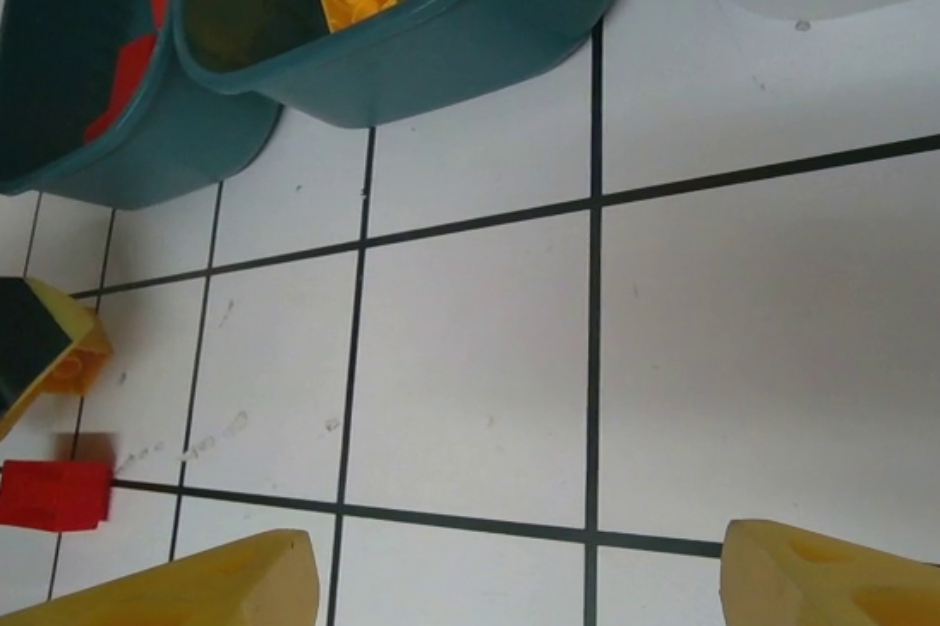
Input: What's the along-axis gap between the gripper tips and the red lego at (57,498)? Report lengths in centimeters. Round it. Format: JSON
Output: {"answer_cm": 17}
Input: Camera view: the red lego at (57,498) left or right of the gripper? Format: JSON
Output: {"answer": "left"}
